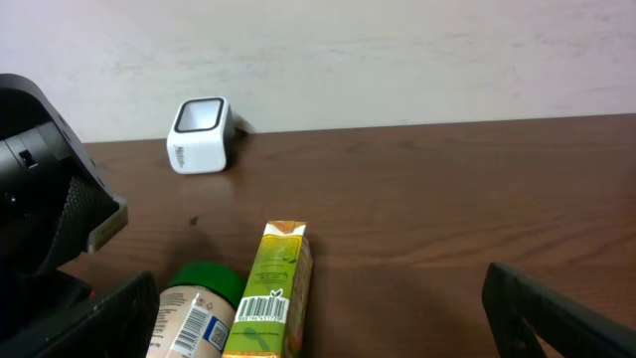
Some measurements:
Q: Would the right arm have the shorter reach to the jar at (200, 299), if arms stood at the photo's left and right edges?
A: No.
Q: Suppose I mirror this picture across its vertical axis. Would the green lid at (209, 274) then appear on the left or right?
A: Right.
